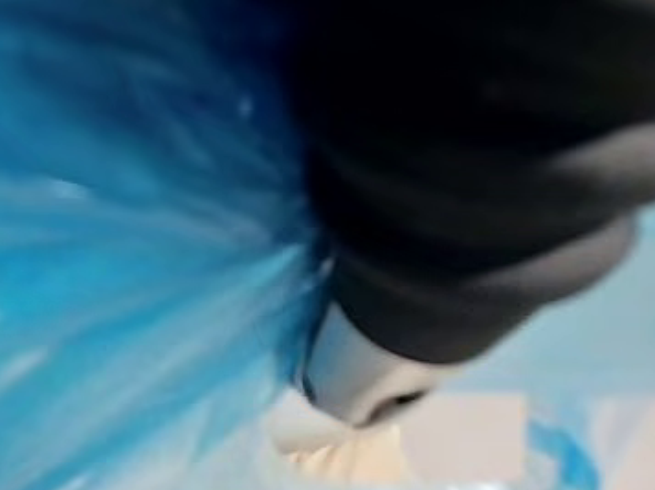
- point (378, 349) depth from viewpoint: 83 mm
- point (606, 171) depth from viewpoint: 57 mm
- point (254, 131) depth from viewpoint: 71 mm
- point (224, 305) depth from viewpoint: 81 mm
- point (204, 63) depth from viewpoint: 66 mm
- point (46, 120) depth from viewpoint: 67 mm
